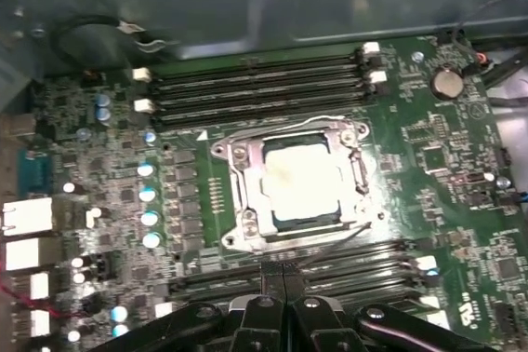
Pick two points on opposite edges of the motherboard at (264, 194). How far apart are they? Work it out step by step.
Physical size ≈ 30.2 cm
Edge pixels: (17, 194), (519, 194)
Apparent size = 519 − 17 = 502 px
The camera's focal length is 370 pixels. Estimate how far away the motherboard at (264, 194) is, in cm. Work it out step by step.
Depth = focal length × physical size ÷ apparent size = 370 × 30.2 ÷ 502 = 22.3 cm
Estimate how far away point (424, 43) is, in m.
0.26
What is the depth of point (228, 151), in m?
0.23
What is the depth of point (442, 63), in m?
0.26
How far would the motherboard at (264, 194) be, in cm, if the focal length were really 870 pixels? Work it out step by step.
Depth = focal length × physical size ÷ apparent size = 870 × 30.2 ÷ 502 = 52.3 cm
